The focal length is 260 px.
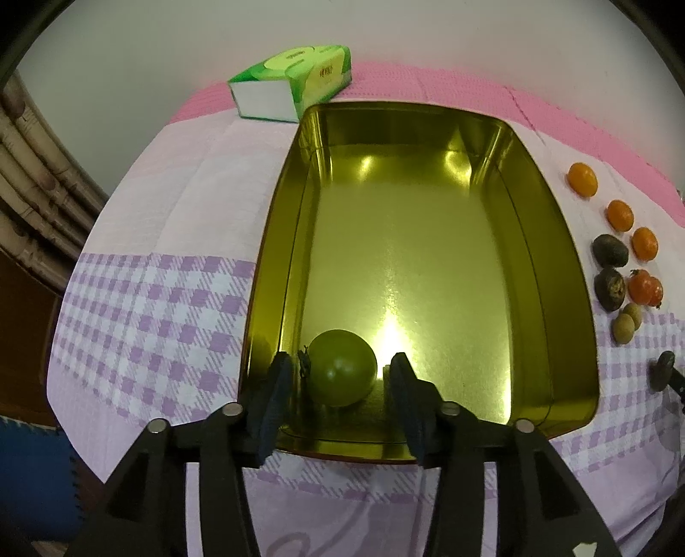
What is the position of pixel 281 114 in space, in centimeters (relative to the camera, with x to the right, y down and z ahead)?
(-6.5, -19.6, 24.0)

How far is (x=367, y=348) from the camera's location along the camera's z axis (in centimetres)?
12.2

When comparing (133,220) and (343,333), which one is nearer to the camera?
(343,333)

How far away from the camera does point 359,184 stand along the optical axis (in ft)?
0.64

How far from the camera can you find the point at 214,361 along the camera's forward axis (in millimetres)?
150

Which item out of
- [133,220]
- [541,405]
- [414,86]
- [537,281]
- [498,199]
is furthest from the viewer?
[414,86]

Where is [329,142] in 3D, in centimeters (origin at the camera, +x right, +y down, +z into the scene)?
(-1.1, -13.3, 21.0)

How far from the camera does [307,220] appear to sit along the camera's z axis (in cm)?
18.2

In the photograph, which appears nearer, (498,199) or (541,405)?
(541,405)

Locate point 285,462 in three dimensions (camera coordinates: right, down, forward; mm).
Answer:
(-31, 96, 125)

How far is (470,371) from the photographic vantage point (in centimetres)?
13.5

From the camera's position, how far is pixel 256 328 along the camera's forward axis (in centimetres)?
11.3

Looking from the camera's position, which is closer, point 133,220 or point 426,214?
point 426,214

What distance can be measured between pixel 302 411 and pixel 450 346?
0.09 metres

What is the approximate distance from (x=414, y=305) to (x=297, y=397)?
0.09 metres

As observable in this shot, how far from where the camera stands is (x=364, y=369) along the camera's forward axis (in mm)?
116

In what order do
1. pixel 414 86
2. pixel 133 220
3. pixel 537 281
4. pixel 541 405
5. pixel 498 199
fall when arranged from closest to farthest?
pixel 541 405 < pixel 537 281 < pixel 498 199 < pixel 133 220 < pixel 414 86

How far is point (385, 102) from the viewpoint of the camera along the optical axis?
172 millimetres

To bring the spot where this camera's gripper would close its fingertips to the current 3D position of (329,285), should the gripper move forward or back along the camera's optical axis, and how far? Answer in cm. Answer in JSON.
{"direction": "forward", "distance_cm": 3.2}

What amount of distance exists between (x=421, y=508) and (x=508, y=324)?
124 mm

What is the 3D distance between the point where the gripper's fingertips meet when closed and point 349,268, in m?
0.06

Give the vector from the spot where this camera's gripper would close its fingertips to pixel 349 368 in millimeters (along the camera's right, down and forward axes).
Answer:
(4, -1, -18)

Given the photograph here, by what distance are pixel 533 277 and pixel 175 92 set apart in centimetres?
67.7

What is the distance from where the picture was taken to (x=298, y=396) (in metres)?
0.14

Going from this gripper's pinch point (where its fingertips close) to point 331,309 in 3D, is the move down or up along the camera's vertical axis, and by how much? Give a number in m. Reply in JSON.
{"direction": "up", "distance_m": 0.024}

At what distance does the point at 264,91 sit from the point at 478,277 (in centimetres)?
27.6

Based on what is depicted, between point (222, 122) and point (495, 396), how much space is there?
401 mm
